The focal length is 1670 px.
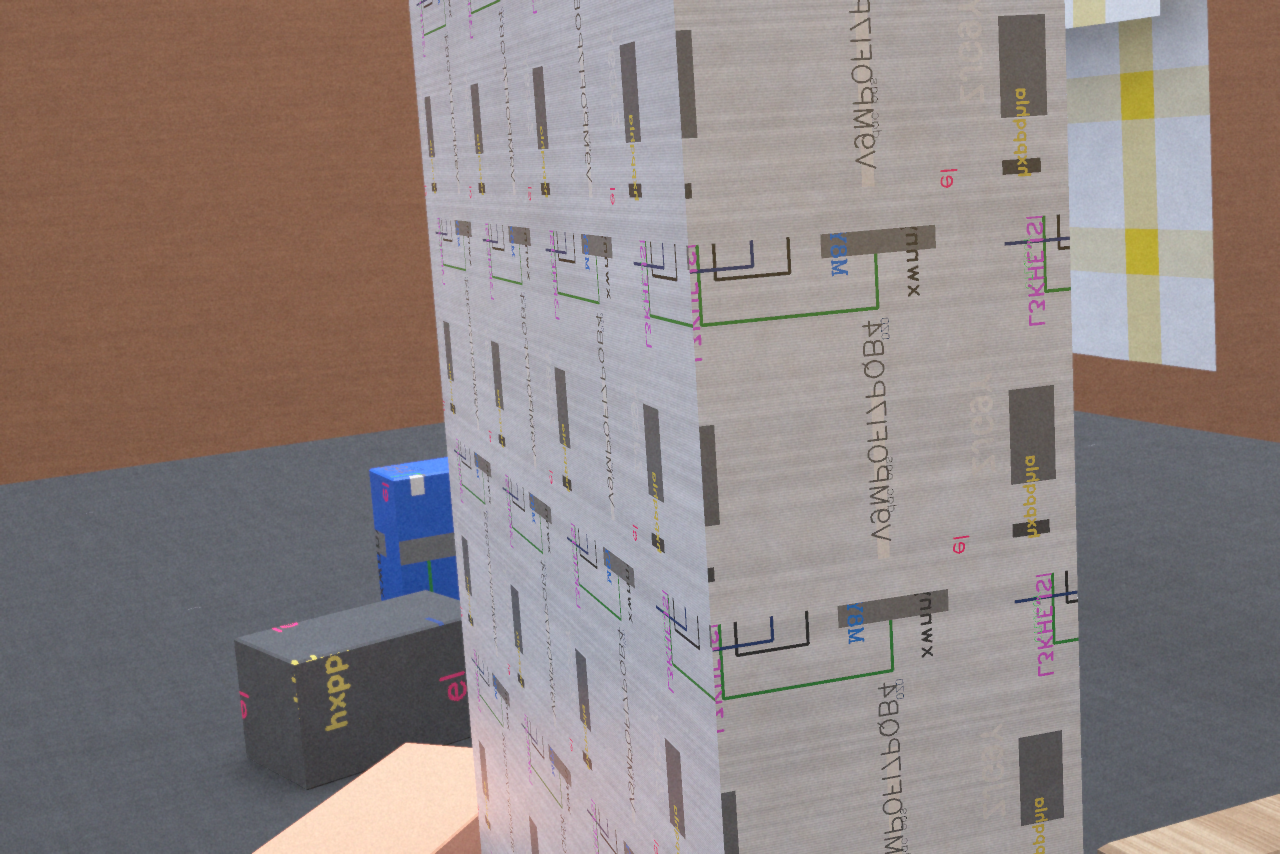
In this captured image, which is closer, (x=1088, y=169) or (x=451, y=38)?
(x=451, y=38)

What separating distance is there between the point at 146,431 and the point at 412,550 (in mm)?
2925

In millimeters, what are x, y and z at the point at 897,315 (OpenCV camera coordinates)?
(36, -15, 230)

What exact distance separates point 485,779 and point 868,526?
201 mm

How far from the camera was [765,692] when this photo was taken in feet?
0.760

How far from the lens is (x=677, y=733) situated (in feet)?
0.815

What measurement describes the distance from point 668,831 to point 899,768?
40 mm

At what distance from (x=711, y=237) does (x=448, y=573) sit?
0.494 m

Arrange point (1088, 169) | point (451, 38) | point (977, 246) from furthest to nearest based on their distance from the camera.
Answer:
point (1088, 169), point (451, 38), point (977, 246)

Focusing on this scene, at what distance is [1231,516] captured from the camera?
0.817 m

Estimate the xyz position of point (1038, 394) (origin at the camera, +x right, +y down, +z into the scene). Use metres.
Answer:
(0.057, -0.005, 0.238)

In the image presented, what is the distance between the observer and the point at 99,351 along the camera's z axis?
342.2 cm

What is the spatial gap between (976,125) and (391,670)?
36.8cm

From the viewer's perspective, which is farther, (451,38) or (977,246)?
(451,38)

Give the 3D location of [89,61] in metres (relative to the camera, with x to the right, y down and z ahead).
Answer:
(-1.101, -0.731, 3.333)

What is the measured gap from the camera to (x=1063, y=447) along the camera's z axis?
9.47 inches

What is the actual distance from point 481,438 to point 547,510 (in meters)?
0.057

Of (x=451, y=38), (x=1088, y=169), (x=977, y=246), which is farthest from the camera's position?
(x=1088, y=169)

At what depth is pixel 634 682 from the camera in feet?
0.879

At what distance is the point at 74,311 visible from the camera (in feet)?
11.163

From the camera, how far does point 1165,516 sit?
0.826 metres

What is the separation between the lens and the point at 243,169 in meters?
3.412

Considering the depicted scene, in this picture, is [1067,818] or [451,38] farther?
[451,38]
